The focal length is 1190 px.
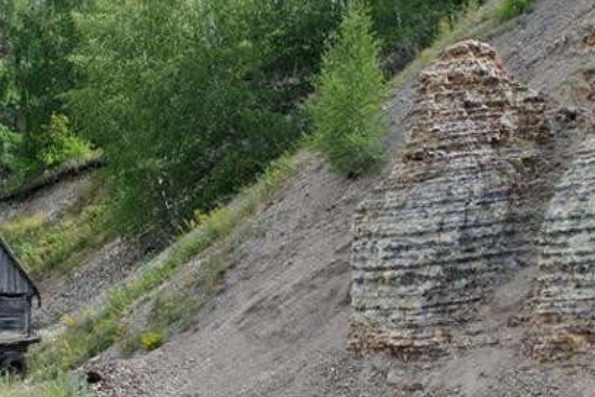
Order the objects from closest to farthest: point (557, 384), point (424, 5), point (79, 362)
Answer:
1. point (557, 384)
2. point (79, 362)
3. point (424, 5)

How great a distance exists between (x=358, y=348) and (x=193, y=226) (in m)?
15.1

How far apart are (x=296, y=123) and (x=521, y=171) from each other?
16.2m

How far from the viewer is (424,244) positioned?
18.6 m

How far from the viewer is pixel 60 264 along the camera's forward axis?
42.9m

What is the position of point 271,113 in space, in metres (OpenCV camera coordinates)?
(-0.77, -2.51, 35.07)

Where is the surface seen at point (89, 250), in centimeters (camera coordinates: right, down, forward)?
(-743, 186, 4246)

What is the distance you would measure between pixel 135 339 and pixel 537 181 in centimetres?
1079

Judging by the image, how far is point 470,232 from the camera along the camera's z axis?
1852 centimetres

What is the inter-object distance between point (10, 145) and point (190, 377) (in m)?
36.2

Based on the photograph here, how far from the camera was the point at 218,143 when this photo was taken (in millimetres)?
35961

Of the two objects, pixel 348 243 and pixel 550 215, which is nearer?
pixel 550 215

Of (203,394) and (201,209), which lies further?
(201,209)

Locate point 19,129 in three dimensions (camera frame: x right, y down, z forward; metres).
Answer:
(-15.52, -3.88, 66.46)

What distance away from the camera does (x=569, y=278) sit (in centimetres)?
1651

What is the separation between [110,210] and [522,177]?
21.4 m

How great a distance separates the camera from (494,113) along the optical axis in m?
19.5

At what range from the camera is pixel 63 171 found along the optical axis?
173ft

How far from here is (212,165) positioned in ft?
118

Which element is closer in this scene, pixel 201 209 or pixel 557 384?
pixel 557 384

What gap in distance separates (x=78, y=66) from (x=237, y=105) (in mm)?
11288

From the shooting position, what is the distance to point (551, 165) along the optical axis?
754 inches

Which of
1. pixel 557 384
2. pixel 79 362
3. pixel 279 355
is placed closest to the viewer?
pixel 557 384
